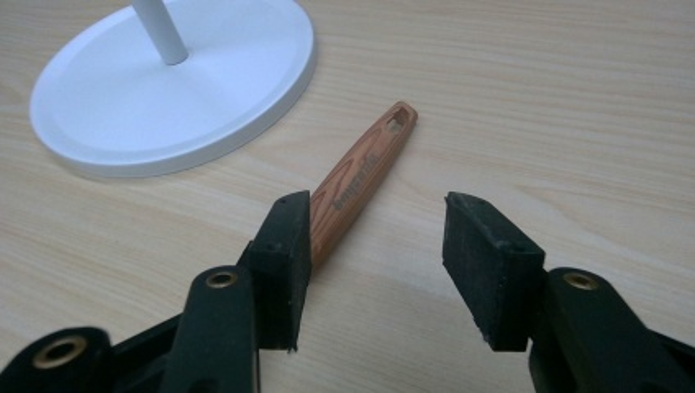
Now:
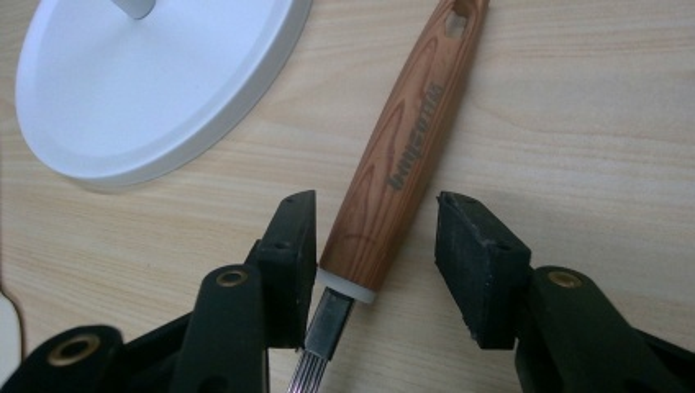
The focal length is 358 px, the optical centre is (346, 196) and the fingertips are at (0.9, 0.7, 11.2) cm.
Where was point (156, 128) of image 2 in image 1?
[161, 140]
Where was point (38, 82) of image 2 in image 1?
[61, 84]
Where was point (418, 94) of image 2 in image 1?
[363, 157]
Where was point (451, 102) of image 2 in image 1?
[382, 169]
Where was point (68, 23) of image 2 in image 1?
[106, 50]
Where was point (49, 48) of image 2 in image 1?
[82, 63]
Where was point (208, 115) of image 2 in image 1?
[209, 140]
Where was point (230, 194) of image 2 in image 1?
[208, 200]
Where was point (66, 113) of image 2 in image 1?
[80, 112]
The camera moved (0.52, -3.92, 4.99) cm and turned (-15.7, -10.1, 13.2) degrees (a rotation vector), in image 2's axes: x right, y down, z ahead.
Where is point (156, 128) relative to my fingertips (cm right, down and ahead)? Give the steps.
In image 1: (161, 140)
Lens distortion: small
With the camera's turn undone = (161, 140) rotated by (15.7, 10.1, -13.2) degrees = (207, 80)
Parallax in x = 207 - 156 = 51 px
Pixels from centre = 207 - 346 = -139 px
Depth = (focal length × move right - pixels from centre × move ahead) / parallax = (358 × 0.52 - (-139) × 4.99) / 51 = (186.16 - (-693.61)) / 51 = 879.77 / 51 = 17.3 cm
Right of the camera = (x - centre x) × depth / focal length = (156 - 346) × 17.3 / 358 = -9.2 cm
Down from the camera = (y - centre y) × depth / focal length = (128 - 196) × 17.3 / 358 = -3.3 cm
From the fingertips = (right, down, depth) - fingertips = (-9.2, -3.3, 17.3) - (0.9, 0.7, 11.2) = (-10.1, -4.0, 6.1) cm
Between the fingers? no
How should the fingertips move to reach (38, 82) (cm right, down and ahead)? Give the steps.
In image 1: (61, 84)
Lens distortion: small
With the camera's turn undone = (61, 84) rotated by (15.7, 10.1, -13.2) degrees = (103, 50)
Parallax in x = 103 - 38 = 65 px
Pixels from centre = 103 - 346 = -243 px
Depth = (focal length × move right - pixels from centre × move ahead) / parallax = (358 × 0.52 - (-243) × 4.99) / 65 = (186.16 - (-1212.57)) / 65 = 1398.73 / 65 = 21.5 cm
Right of the camera ≈ -18.7 cm
Down from the camera ≈ -6.9 cm
From the fingertips = (right, down, depth) - fingertips = (-18.7, -6.9, 21.5) - (0.9, 0.7, 11.2) = (-19.6, -7.6, 10.3) cm
Between the fingers? no
